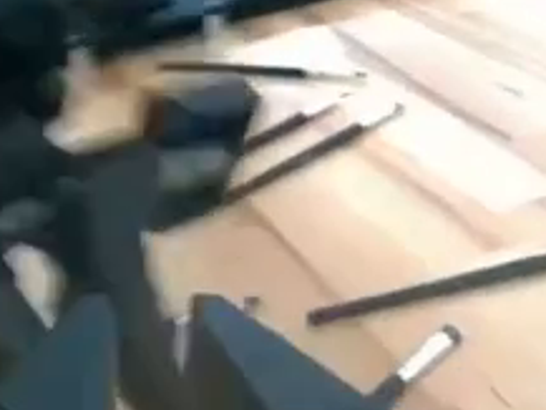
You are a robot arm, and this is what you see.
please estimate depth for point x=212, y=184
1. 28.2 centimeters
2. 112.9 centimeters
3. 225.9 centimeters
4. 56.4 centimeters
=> 1
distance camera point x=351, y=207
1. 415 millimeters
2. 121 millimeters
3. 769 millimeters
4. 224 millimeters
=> 1
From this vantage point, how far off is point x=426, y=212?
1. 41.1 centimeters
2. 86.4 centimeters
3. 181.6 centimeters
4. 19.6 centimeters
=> 1
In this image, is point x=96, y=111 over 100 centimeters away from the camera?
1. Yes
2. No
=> 2
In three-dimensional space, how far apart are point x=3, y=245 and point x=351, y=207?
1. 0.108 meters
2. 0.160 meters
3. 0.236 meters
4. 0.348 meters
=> 3
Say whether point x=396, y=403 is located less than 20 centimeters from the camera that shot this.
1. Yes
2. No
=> 2
